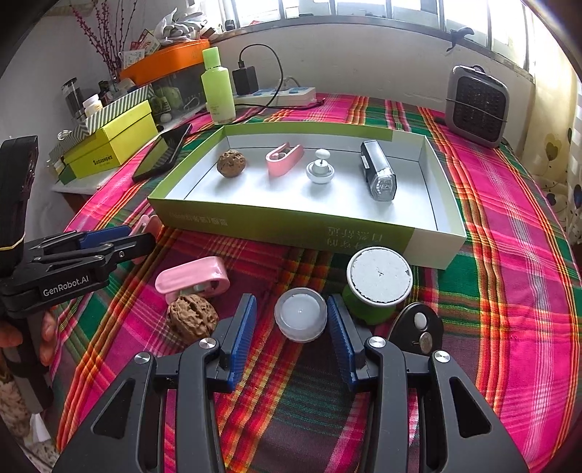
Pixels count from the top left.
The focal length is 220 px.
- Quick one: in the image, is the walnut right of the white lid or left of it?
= left
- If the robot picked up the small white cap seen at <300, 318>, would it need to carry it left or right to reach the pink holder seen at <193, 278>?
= left
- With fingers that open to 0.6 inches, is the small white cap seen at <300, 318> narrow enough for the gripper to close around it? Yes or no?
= No.
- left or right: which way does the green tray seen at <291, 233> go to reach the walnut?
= left
